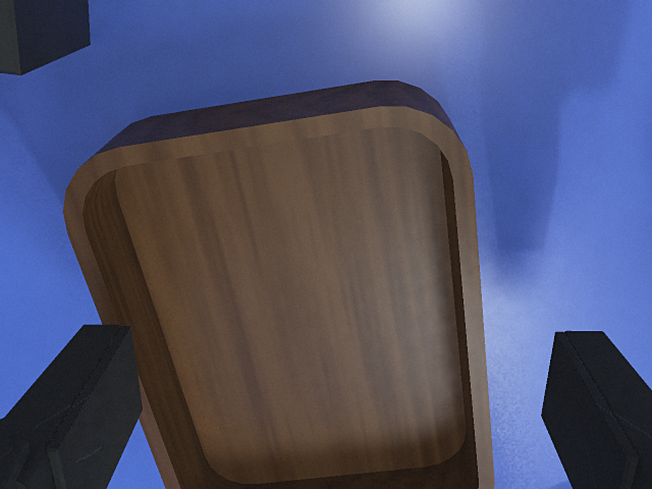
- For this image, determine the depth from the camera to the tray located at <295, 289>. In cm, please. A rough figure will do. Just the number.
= 15
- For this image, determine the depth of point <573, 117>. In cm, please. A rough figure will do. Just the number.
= 14
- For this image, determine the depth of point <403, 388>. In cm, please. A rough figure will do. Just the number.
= 17
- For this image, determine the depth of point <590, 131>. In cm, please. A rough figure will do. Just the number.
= 14
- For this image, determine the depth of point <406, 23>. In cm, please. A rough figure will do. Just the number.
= 13
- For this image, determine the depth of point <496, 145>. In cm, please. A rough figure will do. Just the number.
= 14
